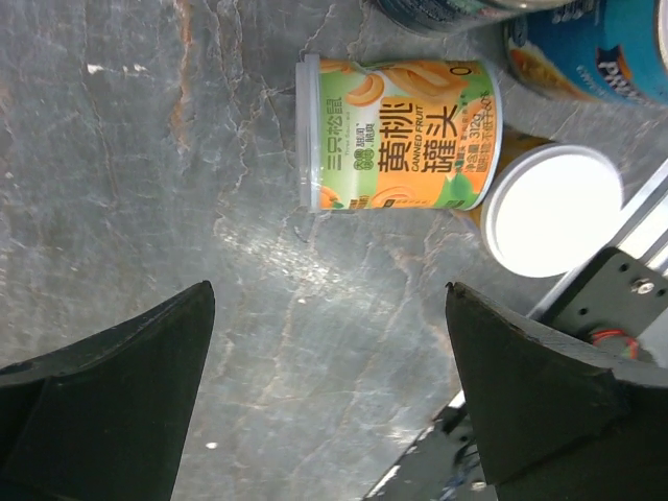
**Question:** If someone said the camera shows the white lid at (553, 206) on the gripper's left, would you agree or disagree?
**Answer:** Disagree.

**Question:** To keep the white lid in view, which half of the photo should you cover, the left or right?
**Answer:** Left.

